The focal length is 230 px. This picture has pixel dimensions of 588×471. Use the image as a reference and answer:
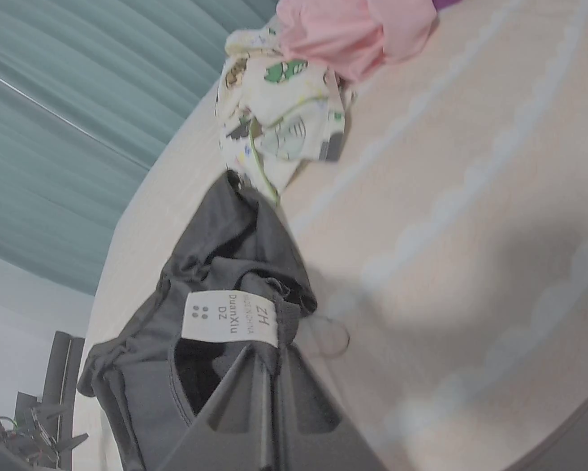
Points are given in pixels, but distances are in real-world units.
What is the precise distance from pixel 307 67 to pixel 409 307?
0.756 ft

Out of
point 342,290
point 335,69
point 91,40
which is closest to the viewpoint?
point 342,290

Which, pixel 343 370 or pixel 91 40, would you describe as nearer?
pixel 343 370

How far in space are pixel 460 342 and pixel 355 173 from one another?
13.6 centimetres

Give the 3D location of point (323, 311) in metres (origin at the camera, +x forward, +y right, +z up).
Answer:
(0.152, 0.020, -0.050)

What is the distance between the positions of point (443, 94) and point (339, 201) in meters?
0.122

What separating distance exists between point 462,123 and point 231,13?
4.991ft

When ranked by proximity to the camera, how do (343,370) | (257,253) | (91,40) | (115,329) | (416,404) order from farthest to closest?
(91,40)
(115,329)
(257,253)
(343,370)
(416,404)

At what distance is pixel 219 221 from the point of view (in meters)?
0.218

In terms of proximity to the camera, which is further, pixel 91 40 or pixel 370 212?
pixel 91 40

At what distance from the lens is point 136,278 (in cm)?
44.3

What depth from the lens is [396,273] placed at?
0.132 metres

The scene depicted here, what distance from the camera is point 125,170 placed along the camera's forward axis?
132.0 cm

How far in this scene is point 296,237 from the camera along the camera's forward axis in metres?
0.194

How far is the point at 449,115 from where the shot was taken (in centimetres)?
14.2

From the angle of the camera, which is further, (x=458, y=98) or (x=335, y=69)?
(x=335, y=69)

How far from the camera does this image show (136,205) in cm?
87.8

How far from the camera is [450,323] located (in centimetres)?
10.3

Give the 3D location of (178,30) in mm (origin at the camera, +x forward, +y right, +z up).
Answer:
(915, -616, 1151)

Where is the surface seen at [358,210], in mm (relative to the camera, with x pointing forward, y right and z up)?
(166, 47, 18)

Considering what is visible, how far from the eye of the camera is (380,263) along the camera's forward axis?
0.141 metres

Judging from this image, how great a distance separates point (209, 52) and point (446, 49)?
4.684 ft

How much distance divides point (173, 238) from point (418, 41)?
17.61 inches
